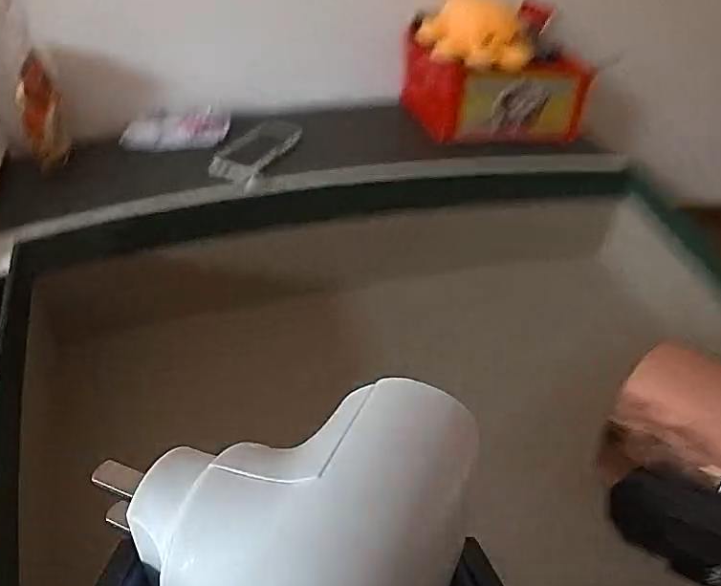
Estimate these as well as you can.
the white plug adapter at x=307, y=564 to the open box at x=269, y=305 straight line = 173 millimeters.
viewer distance to the white plug adapter at x=307, y=564 = 73 millimeters.
est. distance the point at x=445, y=247 to the point at x=506, y=213 = 33 millimeters.
sensor-to-open box at x=269, y=305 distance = 241 millimeters.
range to the point at x=445, y=247 = 259 millimeters.
the point at x=506, y=213 vs the point at x=682, y=456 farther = The point at x=506, y=213.
nearer of the point at x=441, y=172 and the point at x=185, y=105 = The point at x=441, y=172.
